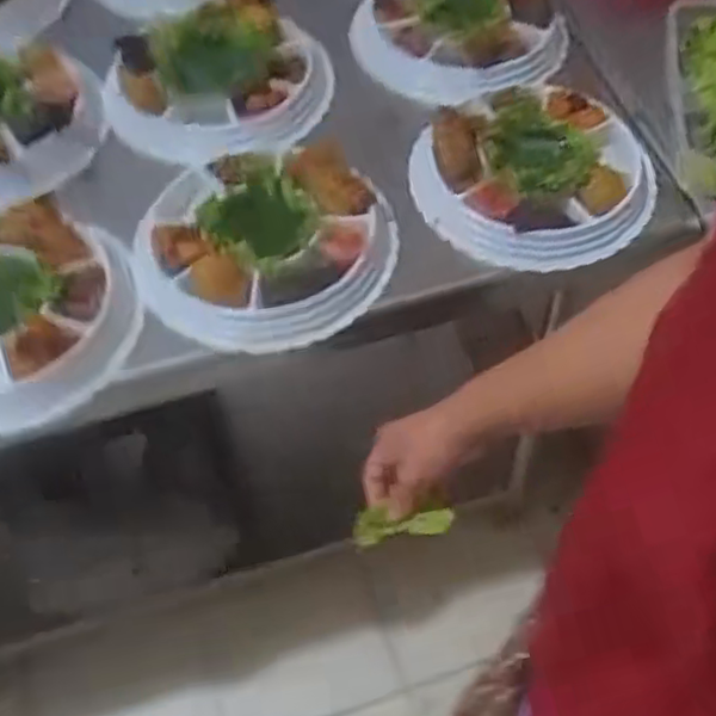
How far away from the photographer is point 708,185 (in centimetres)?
75.4

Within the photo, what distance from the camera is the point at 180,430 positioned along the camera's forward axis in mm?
1026

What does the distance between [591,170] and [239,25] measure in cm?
43.3

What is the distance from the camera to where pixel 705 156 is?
0.76m

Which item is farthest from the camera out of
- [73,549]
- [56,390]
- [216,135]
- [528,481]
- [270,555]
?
[528,481]

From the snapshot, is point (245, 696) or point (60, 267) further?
point (245, 696)

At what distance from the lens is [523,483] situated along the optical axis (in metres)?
1.33

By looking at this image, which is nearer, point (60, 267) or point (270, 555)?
point (60, 267)

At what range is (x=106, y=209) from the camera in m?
0.84

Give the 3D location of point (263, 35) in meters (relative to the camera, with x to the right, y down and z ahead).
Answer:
(-0.100, -0.345, 0.915)

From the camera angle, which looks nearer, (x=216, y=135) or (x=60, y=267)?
(x=60, y=267)

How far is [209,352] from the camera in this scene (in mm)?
694

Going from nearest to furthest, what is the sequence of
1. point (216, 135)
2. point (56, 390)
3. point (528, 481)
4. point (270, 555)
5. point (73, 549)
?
point (56, 390) → point (216, 135) → point (73, 549) → point (270, 555) → point (528, 481)

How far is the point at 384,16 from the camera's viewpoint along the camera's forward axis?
91.6 centimetres

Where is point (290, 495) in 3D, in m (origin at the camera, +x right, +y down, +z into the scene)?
(-0.097, 0.201, 1.156)

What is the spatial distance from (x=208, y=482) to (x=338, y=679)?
1.474ft

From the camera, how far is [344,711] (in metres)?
1.28

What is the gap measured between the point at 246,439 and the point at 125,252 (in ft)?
1.30

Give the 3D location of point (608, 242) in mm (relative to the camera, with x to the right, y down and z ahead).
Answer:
(231, -105, 737)

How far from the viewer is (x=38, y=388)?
658mm

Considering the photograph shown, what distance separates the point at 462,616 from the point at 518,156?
85.8 centimetres

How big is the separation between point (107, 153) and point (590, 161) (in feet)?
1.56

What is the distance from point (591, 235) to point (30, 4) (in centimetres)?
71.3
